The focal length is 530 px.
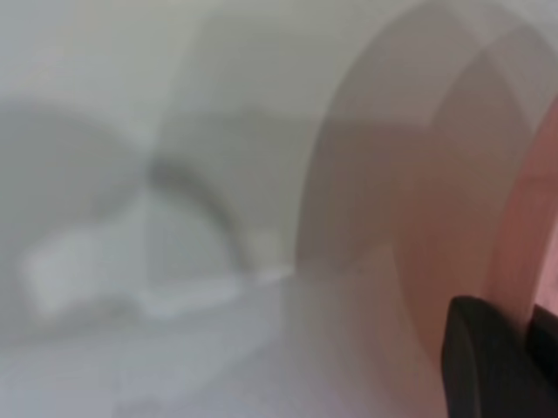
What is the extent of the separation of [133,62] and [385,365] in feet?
0.390

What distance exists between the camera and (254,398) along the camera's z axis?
0.145 meters

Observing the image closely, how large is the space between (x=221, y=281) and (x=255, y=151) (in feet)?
0.118

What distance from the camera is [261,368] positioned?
14.8 cm

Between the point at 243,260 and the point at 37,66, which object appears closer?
the point at 37,66

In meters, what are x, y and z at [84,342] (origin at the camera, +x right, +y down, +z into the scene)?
(-0.045, 0.029, 0.121)

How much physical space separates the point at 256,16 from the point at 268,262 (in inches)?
2.64

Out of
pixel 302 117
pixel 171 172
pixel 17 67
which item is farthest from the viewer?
pixel 302 117

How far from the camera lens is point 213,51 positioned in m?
0.137

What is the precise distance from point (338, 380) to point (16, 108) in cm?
11.5

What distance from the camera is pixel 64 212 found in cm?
11.6

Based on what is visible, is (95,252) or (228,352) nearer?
(95,252)

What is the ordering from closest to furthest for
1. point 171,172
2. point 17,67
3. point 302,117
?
point 17,67, point 171,172, point 302,117

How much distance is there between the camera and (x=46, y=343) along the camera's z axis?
116mm

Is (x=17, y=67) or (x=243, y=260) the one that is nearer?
(x=17, y=67)

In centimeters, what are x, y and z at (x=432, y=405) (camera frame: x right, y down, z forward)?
(5.1, 6.6, 18.7)

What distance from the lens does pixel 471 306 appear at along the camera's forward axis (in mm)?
120

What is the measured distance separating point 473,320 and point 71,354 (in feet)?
0.288

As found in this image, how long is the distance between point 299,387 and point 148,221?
6.6 cm

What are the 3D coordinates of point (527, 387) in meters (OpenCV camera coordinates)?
(0.040, 0.028, 0.089)

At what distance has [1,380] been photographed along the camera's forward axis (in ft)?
0.359

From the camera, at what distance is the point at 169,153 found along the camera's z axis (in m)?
0.131

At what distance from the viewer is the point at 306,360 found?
156 mm
